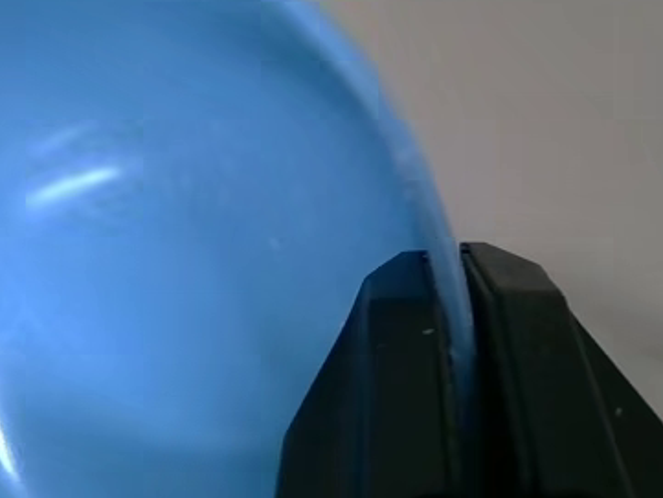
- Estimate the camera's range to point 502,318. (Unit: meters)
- Estimated at 0.071 meters.
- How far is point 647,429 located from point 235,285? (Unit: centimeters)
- I'd say 8.2 centimeters.
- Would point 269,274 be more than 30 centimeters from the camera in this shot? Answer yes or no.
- No.
